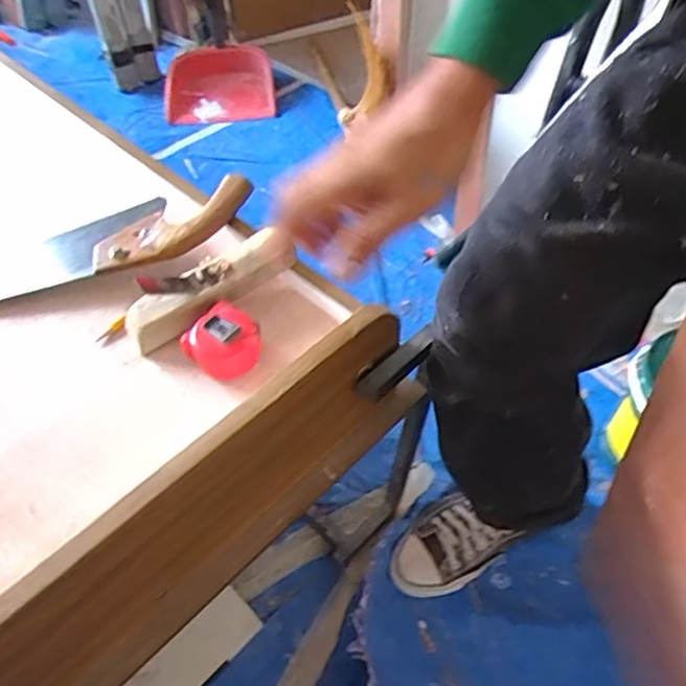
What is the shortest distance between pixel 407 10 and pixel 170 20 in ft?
2.683

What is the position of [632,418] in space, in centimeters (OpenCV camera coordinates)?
(41.1, 10.8, 85.8)

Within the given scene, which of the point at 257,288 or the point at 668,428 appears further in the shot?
the point at 257,288

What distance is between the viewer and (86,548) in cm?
39.7

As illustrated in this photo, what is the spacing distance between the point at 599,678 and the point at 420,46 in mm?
1067

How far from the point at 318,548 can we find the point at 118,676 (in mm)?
400

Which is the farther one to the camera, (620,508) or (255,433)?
(620,508)

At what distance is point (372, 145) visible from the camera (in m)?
0.373

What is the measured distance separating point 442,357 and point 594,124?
208 mm

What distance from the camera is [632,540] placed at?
58.4cm

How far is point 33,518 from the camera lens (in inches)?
19.50

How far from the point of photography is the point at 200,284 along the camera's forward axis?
59.0cm

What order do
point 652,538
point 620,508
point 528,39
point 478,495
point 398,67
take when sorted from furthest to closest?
point 398,67, point 478,495, point 620,508, point 652,538, point 528,39

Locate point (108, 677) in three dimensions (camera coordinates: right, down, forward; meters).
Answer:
(-0.187, 0.267, 0.481)

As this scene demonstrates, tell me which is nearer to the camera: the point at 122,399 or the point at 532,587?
the point at 122,399

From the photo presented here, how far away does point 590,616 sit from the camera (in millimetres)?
774

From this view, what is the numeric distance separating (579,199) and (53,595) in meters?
0.447

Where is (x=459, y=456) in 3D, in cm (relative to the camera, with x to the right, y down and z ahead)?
(12.5, 12.1, 64.5)

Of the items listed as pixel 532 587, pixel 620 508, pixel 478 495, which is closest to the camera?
pixel 620 508

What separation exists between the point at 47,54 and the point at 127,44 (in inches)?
12.71

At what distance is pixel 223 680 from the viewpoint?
73.4 cm

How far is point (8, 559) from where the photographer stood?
0.475m

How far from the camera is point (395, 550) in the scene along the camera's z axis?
2.692ft
